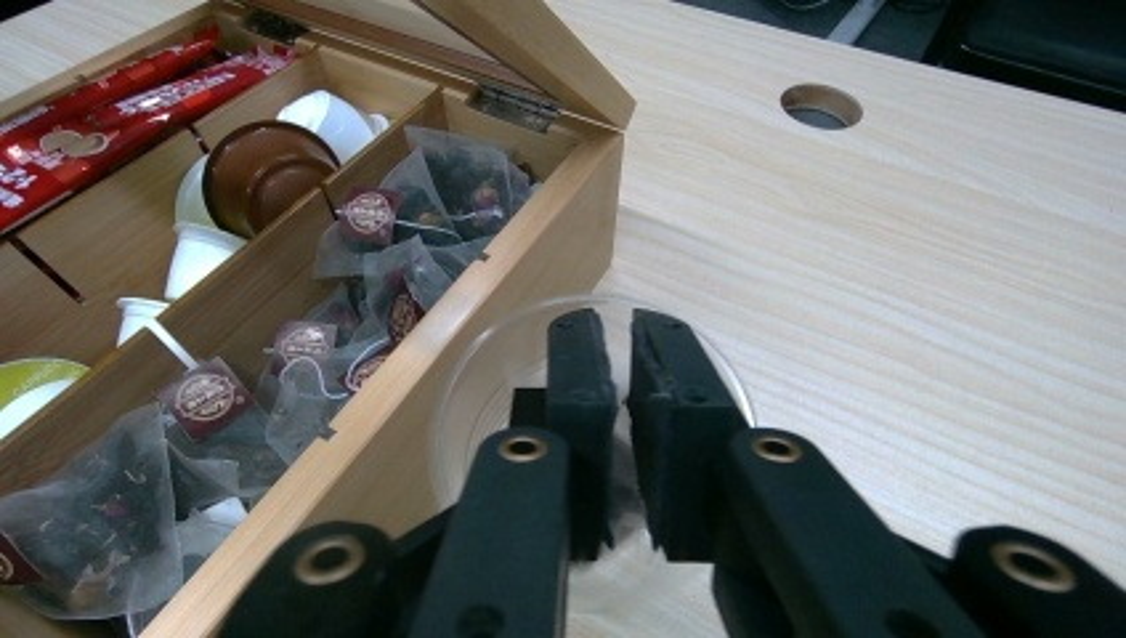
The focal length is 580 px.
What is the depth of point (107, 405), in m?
0.163
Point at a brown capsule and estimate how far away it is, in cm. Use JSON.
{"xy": [258, 166], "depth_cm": 20.2}
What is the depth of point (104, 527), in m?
0.148
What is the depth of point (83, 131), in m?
0.219
